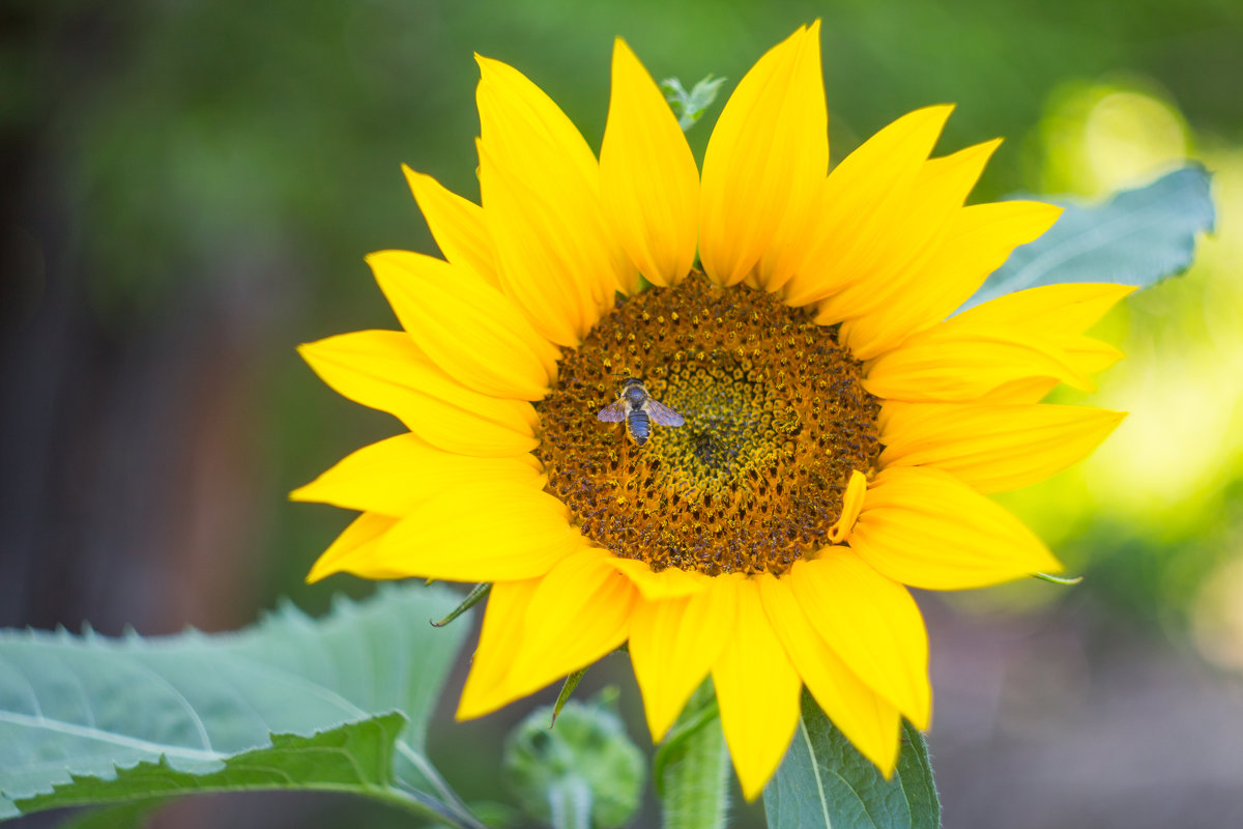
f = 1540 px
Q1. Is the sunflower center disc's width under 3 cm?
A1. no

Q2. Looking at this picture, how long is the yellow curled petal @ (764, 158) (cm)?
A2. approx. 4 cm

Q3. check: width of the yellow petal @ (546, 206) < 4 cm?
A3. yes

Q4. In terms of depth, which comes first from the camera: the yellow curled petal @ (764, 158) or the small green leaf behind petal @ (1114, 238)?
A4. the yellow curled petal

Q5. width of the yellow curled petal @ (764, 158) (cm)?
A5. approx. 2 cm

